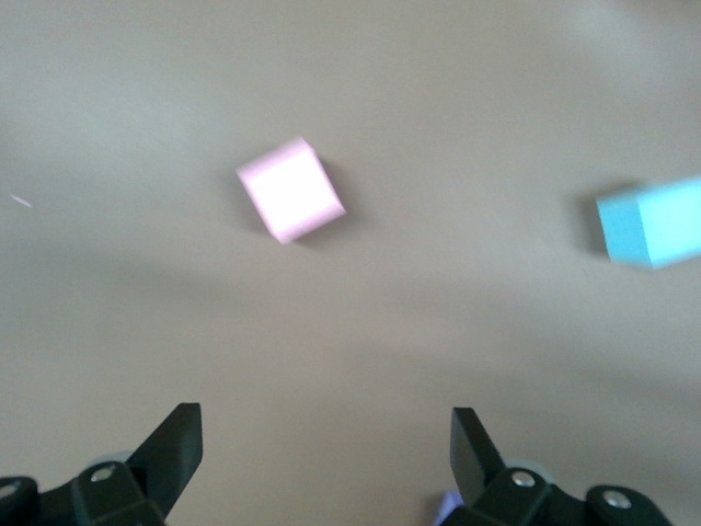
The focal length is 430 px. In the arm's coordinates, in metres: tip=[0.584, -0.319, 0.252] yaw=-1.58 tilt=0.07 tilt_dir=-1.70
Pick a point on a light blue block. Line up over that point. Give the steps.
Light blue block: at (651, 225)
Spot straight below the gripper: (327, 306)
Error right in the image ≈ 0.271 m
Error up in the image ≈ 0.074 m
Image right, in the arm's axes = (cos(yaw), sin(yaw)) = (cos(-1.58), sin(-1.58)) = (-0.009, -1.000)
Image up, in the arm's axes = (-sin(yaw), cos(yaw)) = (1.000, -0.009)
Move = error right × image right + error up × image up = 0.271 × (-0.009, -1.000) + 0.074 × (1.000, -0.009) = (0.072, -0.272) m
Target = tip + move = (0.584, -0.319) + (0.072, -0.272) = (0.656, -0.591) m
Length of the move = √(0.072² + (-0.272)²) = 0.281 m
Lined up before moving (within 0.02 m)? 0.281 ≥ 0.02, so no
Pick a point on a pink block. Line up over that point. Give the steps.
Pink block: at (286, 181)
Spot straight below the gripper: (327, 306)
Error right in the image ≈ -0.029 m
Error up in the image ≈ 0.115 m
Image right, in the arm's axes = (cos(yaw), sin(yaw)) = (cos(-1.58), sin(-1.58)) = (-0.009, -1.000)
Image up, in the arm's axes = (-sin(yaw), cos(yaw)) = (1.000, -0.009)
Move = error right × image right + error up × image up = -0.029 × (-0.009, -1.000) + 0.115 × (1.000, -0.009) = (0.115, 0.028) m
Target = tip + move = (0.584, -0.319) + (0.115, 0.028) = (0.699, -0.291) m
Length of the move = √(0.115² + 0.028²) = 0.118 m
Lined up before moving (within 0.02 m)? 0.118 ≥ 0.02, so no
